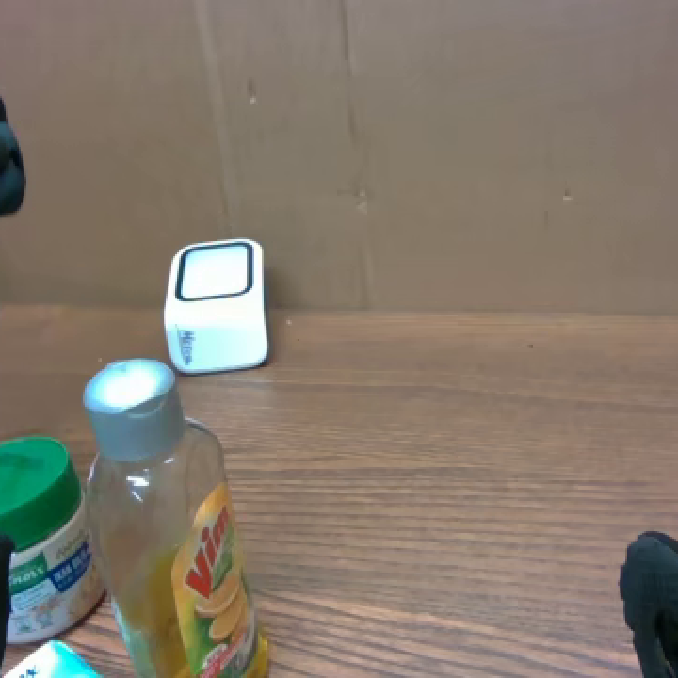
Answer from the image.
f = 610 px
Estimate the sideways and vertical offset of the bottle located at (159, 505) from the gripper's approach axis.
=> Move the gripper 60 millimeters to the left and 70 millimeters down.
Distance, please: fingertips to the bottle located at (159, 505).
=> That's about 134 millimeters.
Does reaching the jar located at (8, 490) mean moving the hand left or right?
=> Confirmed: left.
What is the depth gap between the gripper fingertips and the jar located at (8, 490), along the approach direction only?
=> 160 millimeters ahead.
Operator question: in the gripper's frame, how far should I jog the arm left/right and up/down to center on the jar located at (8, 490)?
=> Aligning the claw with the jar located at (8, 490) in the tool frame takes 155 millimeters to the left and 116 millimeters down.
